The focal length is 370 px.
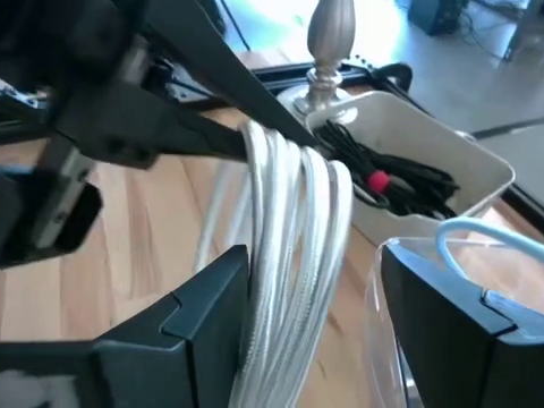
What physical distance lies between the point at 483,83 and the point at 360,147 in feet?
8.925

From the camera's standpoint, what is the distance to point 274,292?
99 millimetres

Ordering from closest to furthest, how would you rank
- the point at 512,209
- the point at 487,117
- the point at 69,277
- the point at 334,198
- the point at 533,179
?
the point at 334,198
the point at 69,277
the point at 512,209
the point at 533,179
the point at 487,117

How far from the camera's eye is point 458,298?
7.3 centimetres

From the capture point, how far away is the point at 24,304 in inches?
12.81

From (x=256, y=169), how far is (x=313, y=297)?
1.63 inches

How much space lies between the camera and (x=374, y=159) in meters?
0.418

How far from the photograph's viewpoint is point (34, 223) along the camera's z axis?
144mm

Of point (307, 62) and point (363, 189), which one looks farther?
point (307, 62)

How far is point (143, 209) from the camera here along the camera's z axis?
0.409m

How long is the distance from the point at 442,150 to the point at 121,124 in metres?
0.372

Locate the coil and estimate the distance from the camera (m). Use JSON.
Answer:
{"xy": [289, 239], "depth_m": 0.107}

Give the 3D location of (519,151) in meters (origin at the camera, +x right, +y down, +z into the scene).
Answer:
(1.415, -0.301, 2.025)

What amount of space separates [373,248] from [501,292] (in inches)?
5.11

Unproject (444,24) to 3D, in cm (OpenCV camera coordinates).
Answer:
(152.5, -158.3, 315.1)

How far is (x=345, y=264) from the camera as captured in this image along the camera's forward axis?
14.41 inches

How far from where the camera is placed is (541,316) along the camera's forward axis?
6.5cm

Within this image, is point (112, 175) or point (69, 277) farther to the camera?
point (112, 175)
